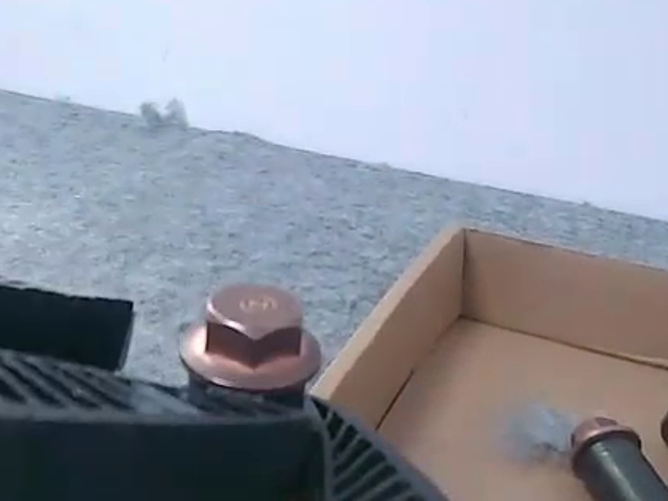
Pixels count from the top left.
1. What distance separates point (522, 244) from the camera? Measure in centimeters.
27.2 cm
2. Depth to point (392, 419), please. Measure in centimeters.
23.6 cm
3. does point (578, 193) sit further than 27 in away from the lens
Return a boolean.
false
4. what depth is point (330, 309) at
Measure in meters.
0.295 m
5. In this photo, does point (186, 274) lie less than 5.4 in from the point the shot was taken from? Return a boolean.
false
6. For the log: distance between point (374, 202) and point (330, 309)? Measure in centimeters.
11.2 cm
